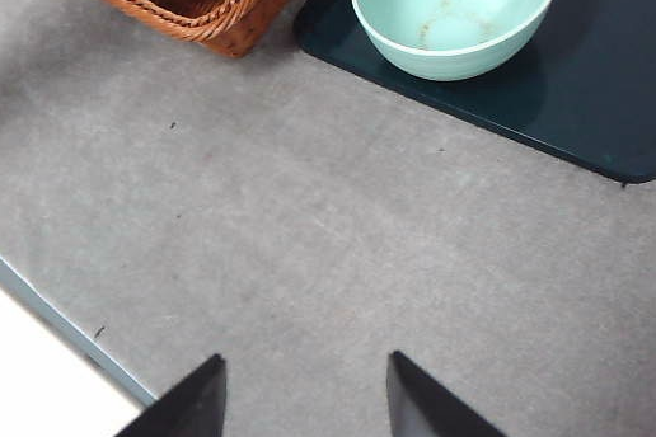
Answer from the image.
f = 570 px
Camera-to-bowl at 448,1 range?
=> 0.392 metres
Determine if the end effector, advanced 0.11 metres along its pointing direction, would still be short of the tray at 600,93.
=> yes
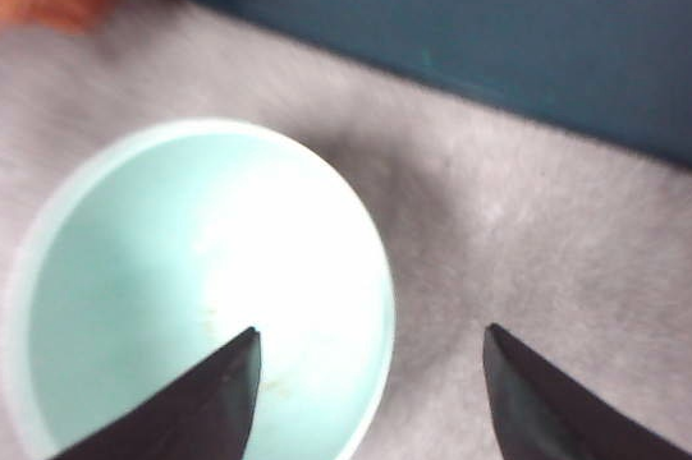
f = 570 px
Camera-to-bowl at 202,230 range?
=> 0.221 metres
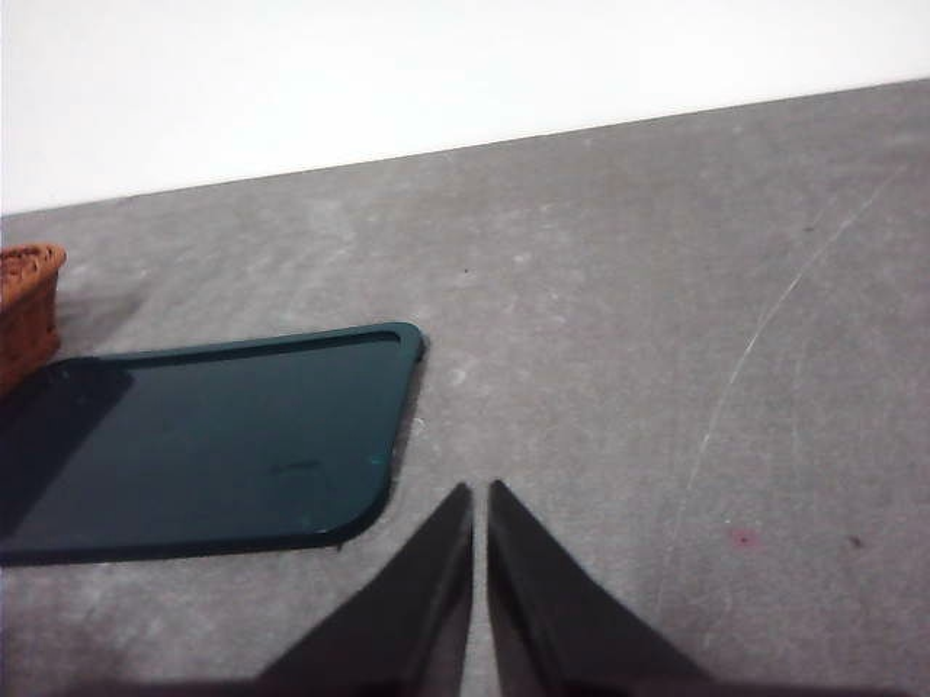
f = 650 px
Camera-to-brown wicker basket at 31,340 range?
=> 0.442 metres
